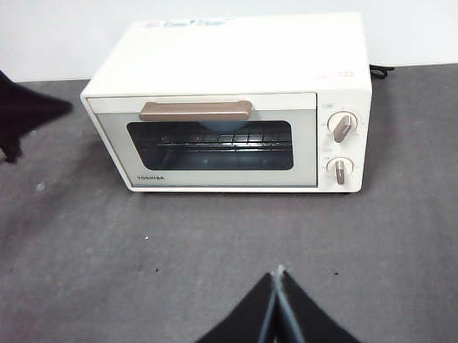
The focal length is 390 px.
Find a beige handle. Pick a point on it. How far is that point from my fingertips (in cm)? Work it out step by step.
Where the fingertips would meet: pixel (279, 281), depth ~ 13.4 cm
Beige handle: pixel (222, 111), depth ~ 46.2 cm
Forward = object depth - fingertip depth = 46.2 - 13.4 = 32.8 cm
Right of the fingertips ~ -6.8 cm
Down from the fingertips ~ -13.8 cm
Distance = sqrt(forward**2 + right**2 + down**2) = sqrt(32.8**2 + (-6.8)**2 + (-13.8)**2) = 36.2 cm
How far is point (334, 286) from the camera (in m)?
0.51
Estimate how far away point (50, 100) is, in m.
0.45
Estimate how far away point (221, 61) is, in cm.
51.2
